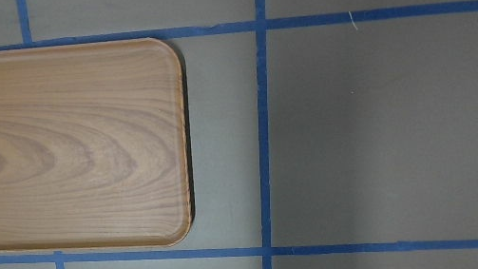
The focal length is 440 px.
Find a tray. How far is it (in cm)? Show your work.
Position in the image: (52, 147)
Opposite edges: (40, 49), (53, 248)
Apparent size = √((53 − 40)² + (248 − 49)²) = 199 px
Real size ≈ 22.1 cm
Distance from the camera = focal length × real size ÷ apparent size = 440 × 22.1 ÷ 199 = 48.9 cm
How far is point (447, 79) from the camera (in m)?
0.43
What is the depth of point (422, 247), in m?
0.47
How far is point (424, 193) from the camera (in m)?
0.46
